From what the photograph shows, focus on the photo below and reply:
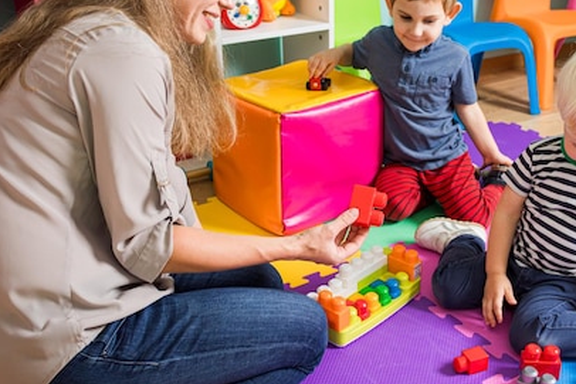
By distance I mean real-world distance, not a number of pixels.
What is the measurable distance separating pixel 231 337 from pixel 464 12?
2.12 m

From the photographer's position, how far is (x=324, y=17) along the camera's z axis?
2328 mm

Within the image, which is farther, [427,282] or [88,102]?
[427,282]

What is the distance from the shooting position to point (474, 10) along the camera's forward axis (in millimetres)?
3064

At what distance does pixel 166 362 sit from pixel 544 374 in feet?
2.23

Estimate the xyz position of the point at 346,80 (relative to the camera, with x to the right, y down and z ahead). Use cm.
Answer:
(17, -32, 200)

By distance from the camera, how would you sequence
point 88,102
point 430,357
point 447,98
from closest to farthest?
point 88,102 → point 430,357 → point 447,98

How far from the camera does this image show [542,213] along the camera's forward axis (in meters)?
1.37

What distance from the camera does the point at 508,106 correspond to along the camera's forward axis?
9.11ft

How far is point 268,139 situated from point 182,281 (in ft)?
1.77

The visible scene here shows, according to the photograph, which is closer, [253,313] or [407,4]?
[253,313]

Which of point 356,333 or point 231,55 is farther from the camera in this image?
point 231,55

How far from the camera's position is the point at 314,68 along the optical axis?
1.94m

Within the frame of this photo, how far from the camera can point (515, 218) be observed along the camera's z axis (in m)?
1.43

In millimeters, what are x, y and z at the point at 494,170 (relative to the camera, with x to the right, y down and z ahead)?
(610, -63, 2017)

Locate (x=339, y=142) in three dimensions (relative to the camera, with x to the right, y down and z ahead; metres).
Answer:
(0.14, -0.13, 1.87)

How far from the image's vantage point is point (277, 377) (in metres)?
1.23

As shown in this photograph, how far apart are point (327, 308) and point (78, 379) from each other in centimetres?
52

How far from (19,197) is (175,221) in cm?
25

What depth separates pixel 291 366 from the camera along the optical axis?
4.12 feet

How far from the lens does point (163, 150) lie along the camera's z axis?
104 cm

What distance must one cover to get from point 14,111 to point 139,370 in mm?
429

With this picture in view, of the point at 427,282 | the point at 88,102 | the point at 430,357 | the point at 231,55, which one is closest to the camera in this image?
the point at 88,102
